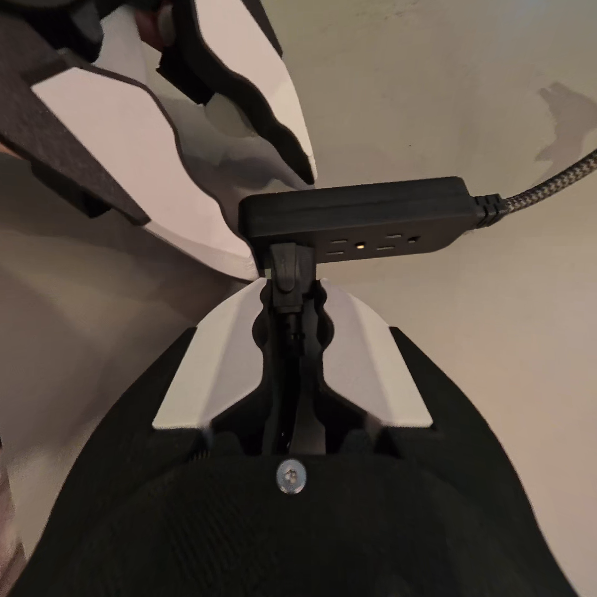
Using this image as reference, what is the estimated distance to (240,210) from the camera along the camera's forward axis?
12.6 centimetres

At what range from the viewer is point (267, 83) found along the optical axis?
11.1 centimetres

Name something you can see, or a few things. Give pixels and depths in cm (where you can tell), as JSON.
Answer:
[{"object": "power strip", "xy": [353, 215], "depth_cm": 12.3}, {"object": "black plug", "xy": [287, 268], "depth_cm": 12.3}, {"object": "pale table", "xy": [454, 354], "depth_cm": 14.3}, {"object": "braided cord", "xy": [553, 185]}]

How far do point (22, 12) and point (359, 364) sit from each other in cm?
12.7

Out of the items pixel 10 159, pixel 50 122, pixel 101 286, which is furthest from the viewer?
pixel 10 159

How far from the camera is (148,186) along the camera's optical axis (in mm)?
85

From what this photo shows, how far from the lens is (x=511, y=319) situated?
149mm

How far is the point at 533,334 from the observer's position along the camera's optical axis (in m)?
0.147

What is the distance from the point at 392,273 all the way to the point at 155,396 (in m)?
0.134

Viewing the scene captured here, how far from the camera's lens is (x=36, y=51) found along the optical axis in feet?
0.208

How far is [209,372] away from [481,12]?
347mm

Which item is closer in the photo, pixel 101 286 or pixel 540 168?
pixel 101 286

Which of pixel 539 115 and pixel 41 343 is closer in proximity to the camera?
pixel 41 343

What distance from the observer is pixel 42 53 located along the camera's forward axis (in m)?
0.064

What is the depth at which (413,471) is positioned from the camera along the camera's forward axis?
52 millimetres

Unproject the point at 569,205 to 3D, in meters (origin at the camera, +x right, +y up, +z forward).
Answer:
(0.175, 0.060, 0.169)

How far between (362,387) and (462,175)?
174 millimetres

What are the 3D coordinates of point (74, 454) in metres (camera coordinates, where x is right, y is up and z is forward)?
(-0.112, -0.077, 0.127)
